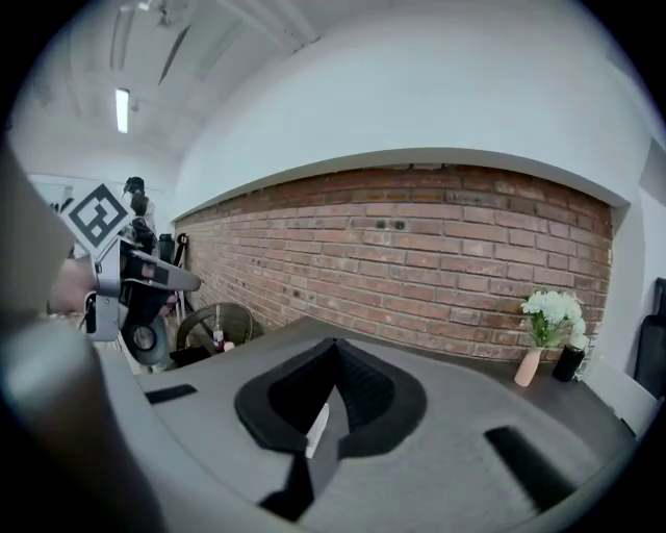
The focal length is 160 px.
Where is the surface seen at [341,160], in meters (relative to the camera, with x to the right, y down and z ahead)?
(0.025, -0.383, 0.531)

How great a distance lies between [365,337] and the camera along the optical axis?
576 millimetres

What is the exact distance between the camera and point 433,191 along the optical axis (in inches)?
19.14

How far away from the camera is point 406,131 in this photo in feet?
1.282

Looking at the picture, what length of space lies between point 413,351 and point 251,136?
145.1 cm

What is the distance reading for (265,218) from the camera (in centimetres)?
89.9

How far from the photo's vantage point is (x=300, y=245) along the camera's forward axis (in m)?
0.769

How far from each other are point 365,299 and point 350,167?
20.97 inches

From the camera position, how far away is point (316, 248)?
0.721m

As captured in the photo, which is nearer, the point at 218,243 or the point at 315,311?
the point at 315,311

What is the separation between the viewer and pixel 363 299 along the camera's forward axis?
2.020 ft

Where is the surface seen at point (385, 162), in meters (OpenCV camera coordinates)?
(0.184, -0.364, 0.504)

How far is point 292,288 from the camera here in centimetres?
79.2

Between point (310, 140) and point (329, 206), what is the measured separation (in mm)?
305

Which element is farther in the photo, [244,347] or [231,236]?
[231,236]

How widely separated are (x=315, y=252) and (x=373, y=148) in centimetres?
48.3

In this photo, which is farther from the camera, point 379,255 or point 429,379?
point 379,255

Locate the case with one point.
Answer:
(318,426)
